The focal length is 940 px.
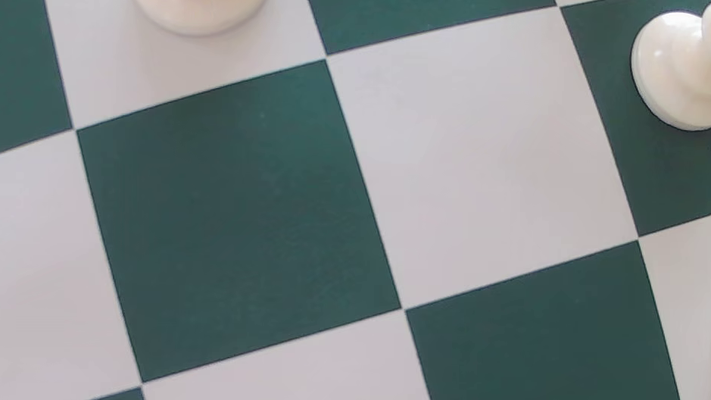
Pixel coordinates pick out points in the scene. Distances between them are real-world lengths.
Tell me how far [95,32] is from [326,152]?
0.039 metres

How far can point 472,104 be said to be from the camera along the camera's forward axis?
134mm

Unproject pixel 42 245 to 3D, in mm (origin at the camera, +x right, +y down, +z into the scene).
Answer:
(-44, 6, 125)

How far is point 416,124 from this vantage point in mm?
133

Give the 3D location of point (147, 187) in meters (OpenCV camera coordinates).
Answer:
(-0.029, -0.002, 0.128)

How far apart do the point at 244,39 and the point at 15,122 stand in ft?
0.116

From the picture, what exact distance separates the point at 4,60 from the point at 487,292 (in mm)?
78

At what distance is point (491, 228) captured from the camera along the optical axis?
0.431 feet

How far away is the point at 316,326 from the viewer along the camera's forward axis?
0.127 metres

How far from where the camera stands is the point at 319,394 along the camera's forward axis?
0.411ft

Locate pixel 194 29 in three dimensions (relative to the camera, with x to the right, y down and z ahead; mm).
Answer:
(-23, -25, 130)

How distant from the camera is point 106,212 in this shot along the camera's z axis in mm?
127

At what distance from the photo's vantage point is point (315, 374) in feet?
0.413

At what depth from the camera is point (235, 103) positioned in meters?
0.131

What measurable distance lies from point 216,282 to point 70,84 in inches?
1.42

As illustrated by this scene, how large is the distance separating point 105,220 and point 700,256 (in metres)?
0.088

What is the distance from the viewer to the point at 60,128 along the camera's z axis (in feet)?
0.422

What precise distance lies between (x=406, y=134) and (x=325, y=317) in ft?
0.093
